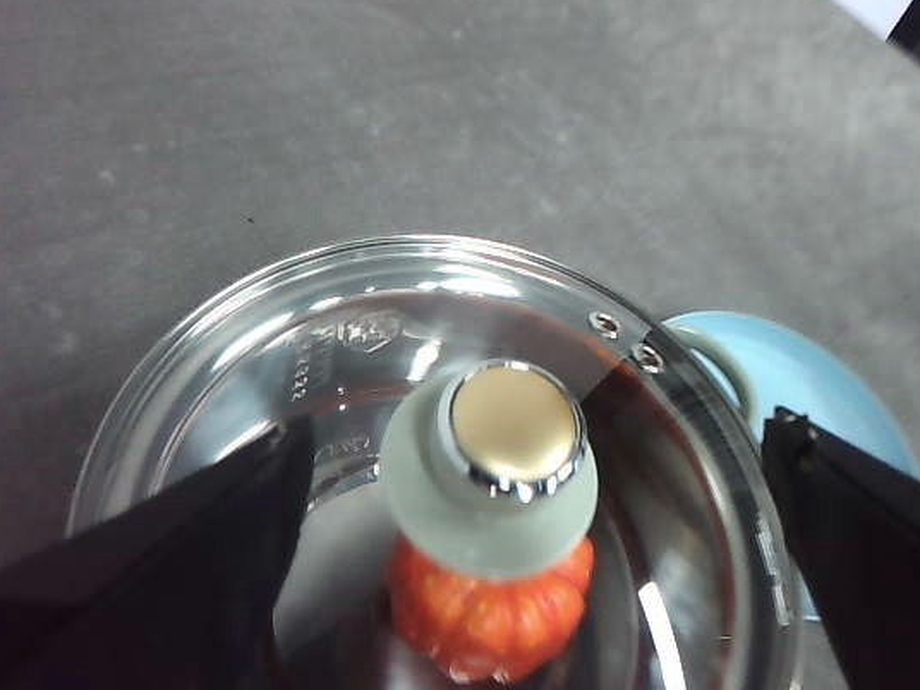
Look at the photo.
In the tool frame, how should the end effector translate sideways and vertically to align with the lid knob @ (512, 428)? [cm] Left 0.9 cm; down 5.0 cm.
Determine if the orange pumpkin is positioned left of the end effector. Yes.
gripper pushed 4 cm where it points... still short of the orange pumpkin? Yes.
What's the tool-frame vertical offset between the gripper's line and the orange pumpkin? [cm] Down 14.4 cm.
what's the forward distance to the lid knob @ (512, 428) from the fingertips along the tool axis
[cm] 8.4 cm.
